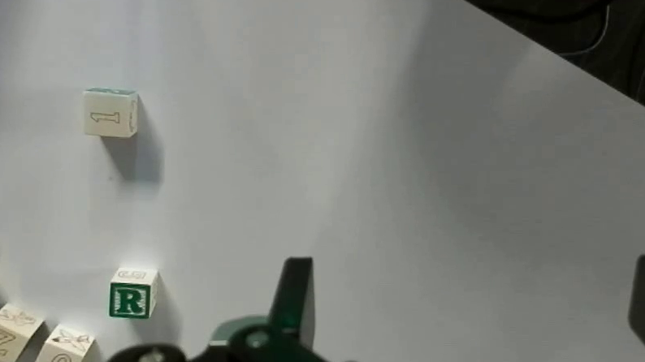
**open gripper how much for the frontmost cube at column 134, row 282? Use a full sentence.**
A grasp on the frontmost cube at column 134, row 282 requires a jaw opening of about 3.5 centimeters.

